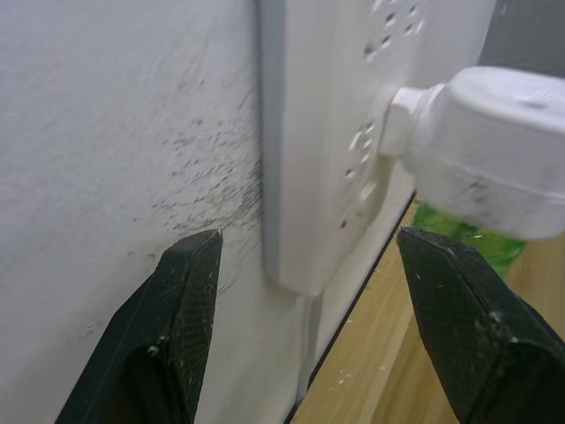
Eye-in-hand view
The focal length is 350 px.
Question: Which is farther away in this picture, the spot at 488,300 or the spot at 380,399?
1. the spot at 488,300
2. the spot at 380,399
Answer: 2. the spot at 380,399

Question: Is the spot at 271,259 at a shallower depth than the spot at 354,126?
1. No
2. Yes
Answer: 1. No

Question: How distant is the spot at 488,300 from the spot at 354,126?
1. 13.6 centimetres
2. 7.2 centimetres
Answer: 2. 7.2 centimetres

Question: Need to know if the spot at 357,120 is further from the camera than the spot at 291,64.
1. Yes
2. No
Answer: 1. Yes

